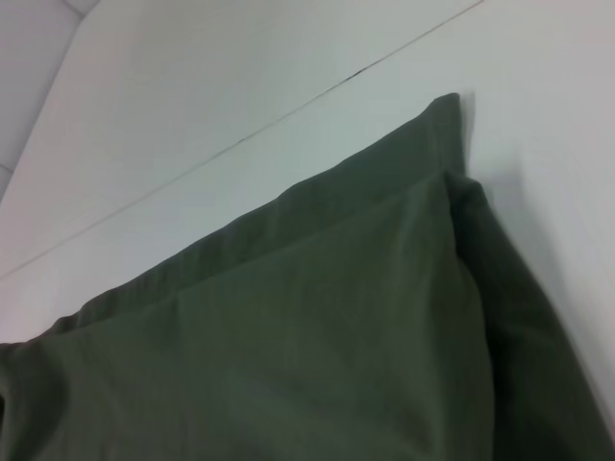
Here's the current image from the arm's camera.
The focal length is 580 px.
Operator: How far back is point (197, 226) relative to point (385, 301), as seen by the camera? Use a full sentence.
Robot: Seen from the camera, point (197, 226) lies further off than point (385, 301) by about 17.1 centimeters.
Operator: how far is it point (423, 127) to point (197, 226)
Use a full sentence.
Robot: Point (423, 127) and point (197, 226) are 20.5 centimeters apart.
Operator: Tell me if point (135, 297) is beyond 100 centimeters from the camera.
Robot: No
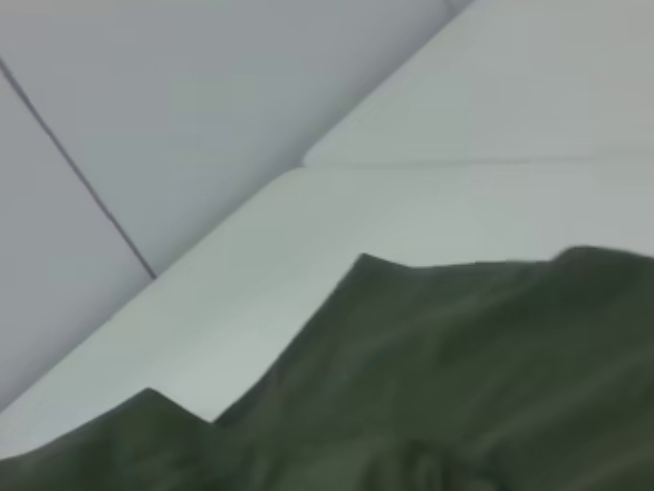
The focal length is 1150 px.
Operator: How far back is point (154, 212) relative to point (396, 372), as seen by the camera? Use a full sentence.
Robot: Seen from the camera, point (154, 212) lies further off than point (396, 372) by about 40.6 centimeters.
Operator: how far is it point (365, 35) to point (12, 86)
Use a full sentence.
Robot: Point (365, 35) and point (12, 86) are 34.6 centimeters apart.
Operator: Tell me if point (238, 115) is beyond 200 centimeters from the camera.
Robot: No
